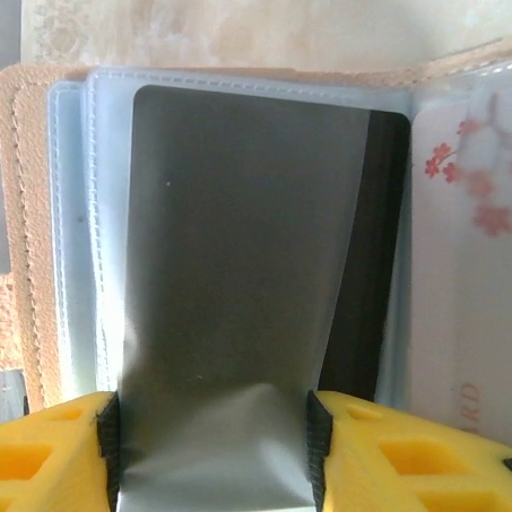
### Need to know: does aligning with the pale blossom-printed card at (486, 252) require a leftward move of the jaws? Reply YES or NO.
NO

### Do you know how far the fingertips are from the thin grey rectangular plastic card at (237, 252)? Use millimeters.
36 millimetres away.

### What's the range from the camera to the pale blossom-printed card at (486, 252)? Use millimeters.
Estimated at 81 millimetres.

### Should the gripper go up or down in the onboard camera view so it's aimed squarely at the pale blossom-printed card at (486, 252)?
Up, toward the pale blossom-printed card at (486, 252).

